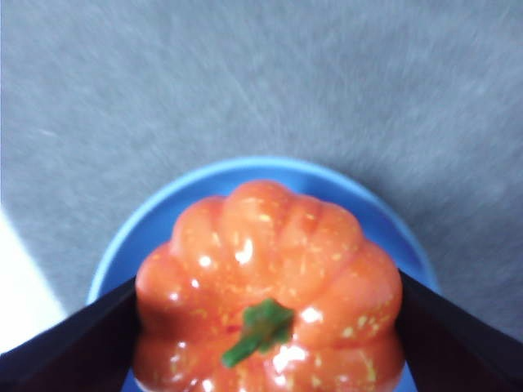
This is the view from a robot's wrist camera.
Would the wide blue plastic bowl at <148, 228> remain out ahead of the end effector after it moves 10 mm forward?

Yes

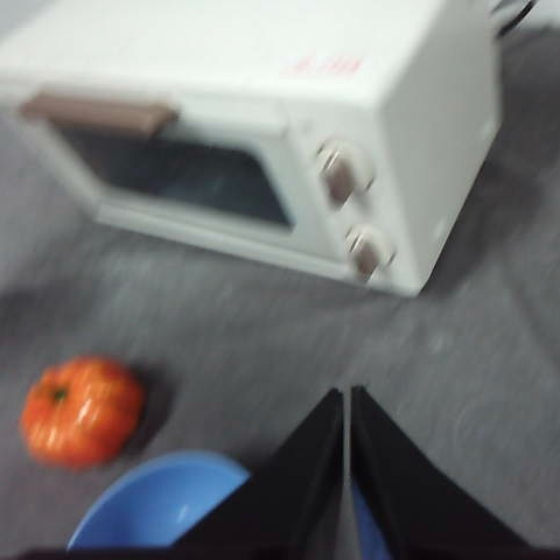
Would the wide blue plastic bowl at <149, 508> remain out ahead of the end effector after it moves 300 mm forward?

No

